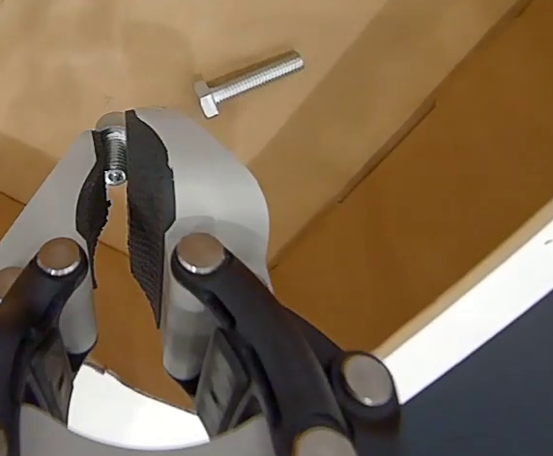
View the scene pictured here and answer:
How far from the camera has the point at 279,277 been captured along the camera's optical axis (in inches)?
8.60

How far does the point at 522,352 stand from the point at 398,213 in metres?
0.198

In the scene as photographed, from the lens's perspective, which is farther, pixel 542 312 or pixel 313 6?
pixel 542 312

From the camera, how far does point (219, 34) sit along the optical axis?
0.511 feet

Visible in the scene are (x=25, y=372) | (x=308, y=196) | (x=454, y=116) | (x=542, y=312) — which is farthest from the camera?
(x=542, y=312)

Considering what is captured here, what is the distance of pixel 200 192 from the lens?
9.8 centimetres

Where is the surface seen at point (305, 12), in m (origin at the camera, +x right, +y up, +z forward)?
(0.010, 0.075, 0.158)

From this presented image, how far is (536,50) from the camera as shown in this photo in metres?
0.164

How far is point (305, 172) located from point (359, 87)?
0.040 meters

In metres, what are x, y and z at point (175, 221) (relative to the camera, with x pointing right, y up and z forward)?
(-0.022, 0.001, 0.096)

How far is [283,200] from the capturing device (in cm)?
20.5

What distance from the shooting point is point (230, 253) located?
91 millimetres

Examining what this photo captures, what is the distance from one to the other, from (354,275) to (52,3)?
14.6cm

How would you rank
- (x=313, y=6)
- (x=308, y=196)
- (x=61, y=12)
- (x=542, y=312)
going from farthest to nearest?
(x=542, y=312) → (x=308, y=196) → (x=313, y=6) → (x=61, y=12)

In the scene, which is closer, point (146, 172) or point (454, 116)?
point (146, 172)

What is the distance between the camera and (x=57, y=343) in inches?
3.15

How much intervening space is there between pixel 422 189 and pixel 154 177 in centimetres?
10.7

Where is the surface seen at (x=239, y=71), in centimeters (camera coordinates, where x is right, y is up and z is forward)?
(-1.4, 5.7, 16.6)

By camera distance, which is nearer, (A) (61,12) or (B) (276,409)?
(B) (276,409)

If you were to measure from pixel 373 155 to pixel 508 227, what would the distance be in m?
0.063

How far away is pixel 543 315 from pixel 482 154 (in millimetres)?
189

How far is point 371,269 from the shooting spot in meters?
0.183

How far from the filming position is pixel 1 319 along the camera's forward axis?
0.229 ft
